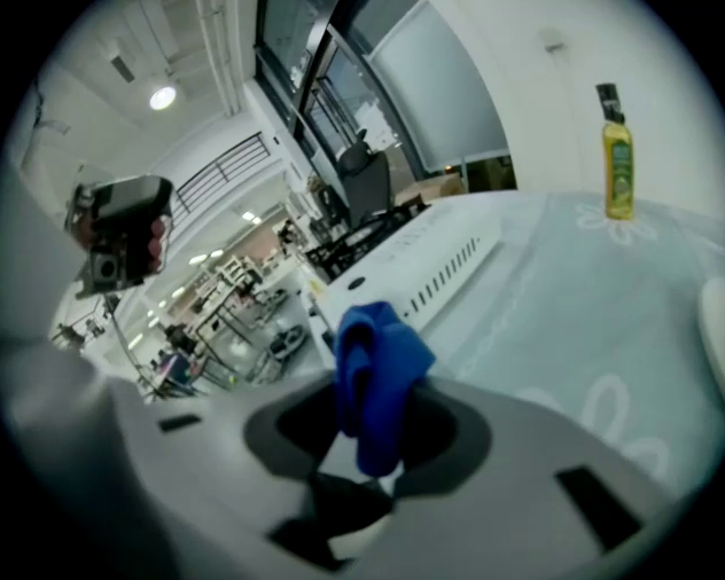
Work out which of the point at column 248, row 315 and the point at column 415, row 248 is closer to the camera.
the point at column 415, row 248
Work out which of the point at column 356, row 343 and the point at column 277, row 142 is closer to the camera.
the point at column 356, row 343
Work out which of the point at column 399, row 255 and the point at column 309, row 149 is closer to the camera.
the point at column 399, row 255
